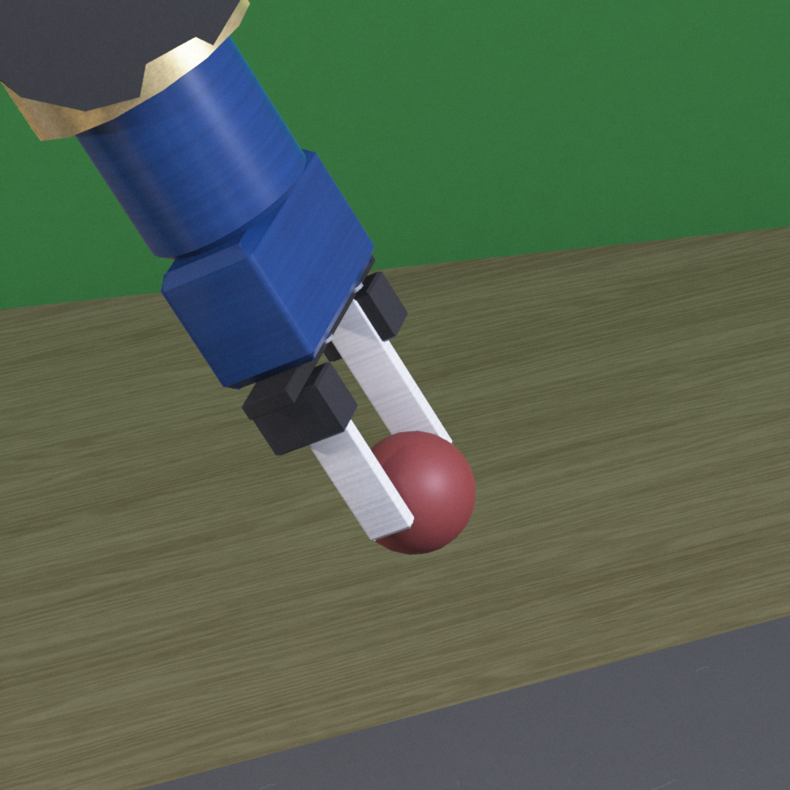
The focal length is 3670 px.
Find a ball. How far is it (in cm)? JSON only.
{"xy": [426, 489], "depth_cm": 124.7}
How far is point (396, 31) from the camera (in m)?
3.797
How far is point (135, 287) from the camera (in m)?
3.875
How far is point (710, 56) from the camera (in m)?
3.887
